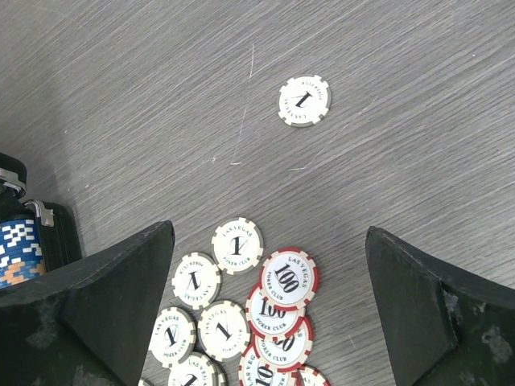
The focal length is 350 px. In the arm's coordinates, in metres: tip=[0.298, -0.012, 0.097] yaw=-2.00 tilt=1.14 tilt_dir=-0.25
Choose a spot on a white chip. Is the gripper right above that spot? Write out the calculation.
White chip: pixel (303, 104)
Where the gripper would land: (316, 247)
Offset right in the image ≈ -0.005 m
Offset up in the image ≈ 0.099 m
Image right, in the arm's axes = (cos(yaw), sin(yaw)) = (cos(-2.00), sin(-2.00)) = (-0.416, -0.909)
Image up, in the arm's axes = (-sin(yaw), cos(yaw)) = (0.909, -0.416)
Move = offset right * image right + offset up * image up = -0.005 * (-0.416, -0.909) + 0.099 * (0.909, -0.416) = (0.092, -0.037) m
Goal = tip + move = (0.298, -0.012) + (0.092, -0.037) = (0.390, -0.049) m
Length of the move = sqrt(0.092^2 + (-0.037)^2) = 0.099 m
Lined up (within 0.02 m)? 0.099 >= 0.02, so no
